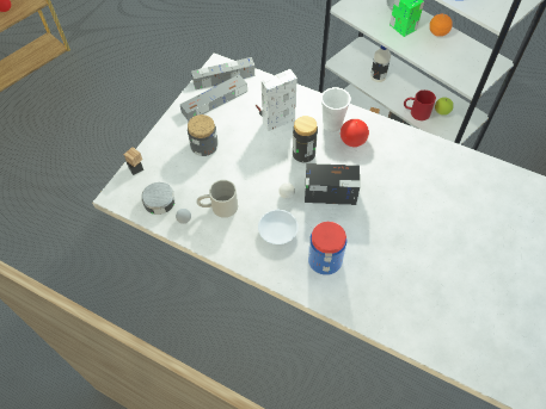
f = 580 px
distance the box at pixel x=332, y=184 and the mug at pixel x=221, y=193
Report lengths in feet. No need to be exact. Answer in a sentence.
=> The estimated distance from the mug at pixel x=221, y=193 to the box at pixel x=332, y=184 is 1 ft.
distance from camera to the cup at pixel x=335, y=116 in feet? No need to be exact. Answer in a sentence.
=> In this image, the depth of the cup at pixel x=335, y=116 is roughly 5 ft.
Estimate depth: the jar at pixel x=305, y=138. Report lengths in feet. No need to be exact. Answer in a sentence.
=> Relative to the camera, the jar at pixel x=305, y=138 sits at a depth of 5 ft.
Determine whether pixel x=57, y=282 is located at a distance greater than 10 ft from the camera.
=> no
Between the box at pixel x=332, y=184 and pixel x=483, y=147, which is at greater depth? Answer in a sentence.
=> Between pixel x=483, y=147 and the box at pixel x=332, y=184, the one that lies farther from the camera is pixel x=483, y=147.
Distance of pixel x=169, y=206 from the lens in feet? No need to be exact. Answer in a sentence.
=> Pixel x=169, y=206 appears at a camera distance of 5 ft.
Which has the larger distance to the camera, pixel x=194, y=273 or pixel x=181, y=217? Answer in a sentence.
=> Out of pixel x=194, y=273 and pixel x=181, y=217, the one further from the camera is pixel x=194, y=273.
